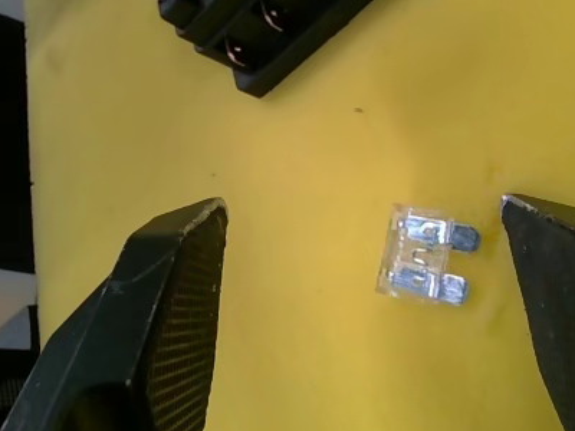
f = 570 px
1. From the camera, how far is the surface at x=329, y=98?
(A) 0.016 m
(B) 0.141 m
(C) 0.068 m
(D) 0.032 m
B
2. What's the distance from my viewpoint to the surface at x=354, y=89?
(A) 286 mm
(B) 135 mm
B
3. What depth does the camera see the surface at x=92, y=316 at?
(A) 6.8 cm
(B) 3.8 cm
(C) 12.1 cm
A
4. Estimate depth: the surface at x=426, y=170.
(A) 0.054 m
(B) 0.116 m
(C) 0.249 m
B
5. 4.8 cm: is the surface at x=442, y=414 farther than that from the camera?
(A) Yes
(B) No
A
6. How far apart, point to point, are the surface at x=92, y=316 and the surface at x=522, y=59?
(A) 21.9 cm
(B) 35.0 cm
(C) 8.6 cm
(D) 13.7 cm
C
